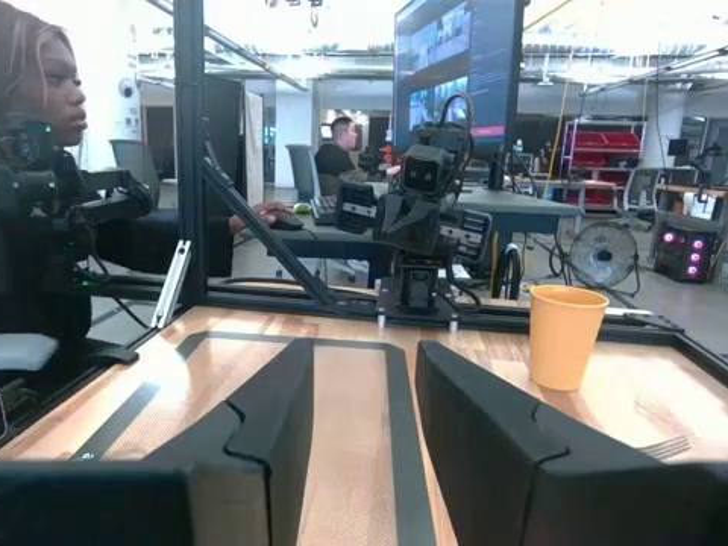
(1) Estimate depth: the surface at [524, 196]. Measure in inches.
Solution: 55.4 in
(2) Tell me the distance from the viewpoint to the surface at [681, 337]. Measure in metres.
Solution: 0.723 m
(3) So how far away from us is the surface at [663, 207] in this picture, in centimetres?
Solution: 500.6 cm
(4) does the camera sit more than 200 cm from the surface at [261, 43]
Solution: yes
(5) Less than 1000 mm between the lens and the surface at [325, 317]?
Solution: yes
